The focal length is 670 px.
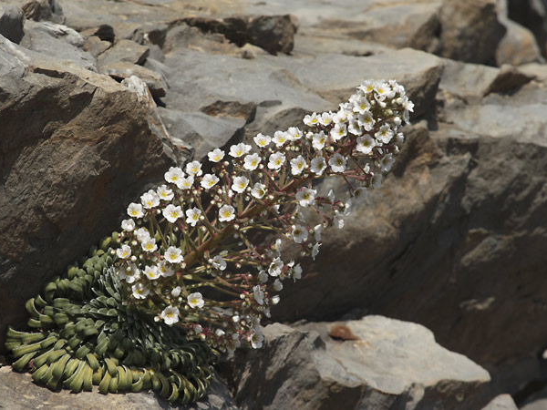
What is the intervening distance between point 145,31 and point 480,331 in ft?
18.7

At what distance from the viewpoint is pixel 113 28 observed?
6677 millimetres

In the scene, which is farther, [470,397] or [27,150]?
[470,397]

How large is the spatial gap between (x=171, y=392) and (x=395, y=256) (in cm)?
326

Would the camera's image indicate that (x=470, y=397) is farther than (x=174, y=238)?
Yes

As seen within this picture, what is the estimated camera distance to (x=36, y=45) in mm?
5567

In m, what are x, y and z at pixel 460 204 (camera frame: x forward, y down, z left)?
(7.74, -0.01, -2.16)

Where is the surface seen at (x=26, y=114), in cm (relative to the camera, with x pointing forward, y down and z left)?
(457, -62, 169)

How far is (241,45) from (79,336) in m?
4.14

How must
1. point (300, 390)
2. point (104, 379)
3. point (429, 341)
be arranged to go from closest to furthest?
point (104, 379), point (300, 390), point (429, 341)

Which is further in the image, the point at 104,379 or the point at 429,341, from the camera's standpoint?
the point at 429,341

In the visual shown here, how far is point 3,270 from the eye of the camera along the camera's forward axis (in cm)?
466

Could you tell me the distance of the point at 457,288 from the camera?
8.32m

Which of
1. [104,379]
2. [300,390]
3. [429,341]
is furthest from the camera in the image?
[429,341]

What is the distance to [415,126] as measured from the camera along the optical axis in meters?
7.16

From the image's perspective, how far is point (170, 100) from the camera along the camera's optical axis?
6.17 meters

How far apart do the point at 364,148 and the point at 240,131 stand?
5.83 ft

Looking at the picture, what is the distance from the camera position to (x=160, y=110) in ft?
19.2

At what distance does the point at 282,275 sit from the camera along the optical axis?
183 inches

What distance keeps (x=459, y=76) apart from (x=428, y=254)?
2445 mm

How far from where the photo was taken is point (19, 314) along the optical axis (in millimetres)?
4838

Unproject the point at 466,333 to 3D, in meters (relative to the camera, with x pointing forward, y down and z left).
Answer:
(8.79, 1.69, -2.52)

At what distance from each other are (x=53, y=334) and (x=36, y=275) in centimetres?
46
